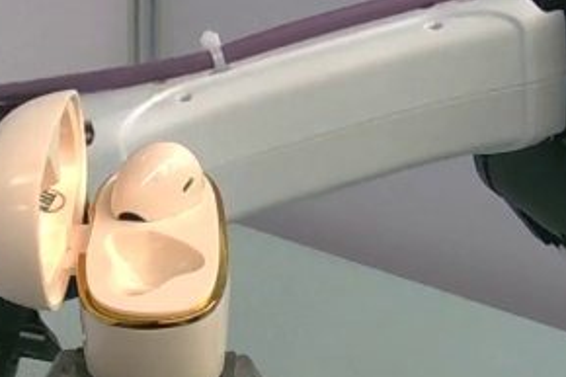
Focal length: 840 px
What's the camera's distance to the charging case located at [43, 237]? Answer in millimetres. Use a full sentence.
The distance between the lens and the charging case located at [43, 237] is 117 mm.
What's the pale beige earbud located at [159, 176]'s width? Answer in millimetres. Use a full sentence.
The real-world width of the pale beige earbud located at [159, 176] is close to 15 mm.
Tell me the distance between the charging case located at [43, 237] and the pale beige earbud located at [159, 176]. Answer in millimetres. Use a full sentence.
The charging case located at [43, 237] and the pale beige earbud located at [159, 176] are 26 mm apart.
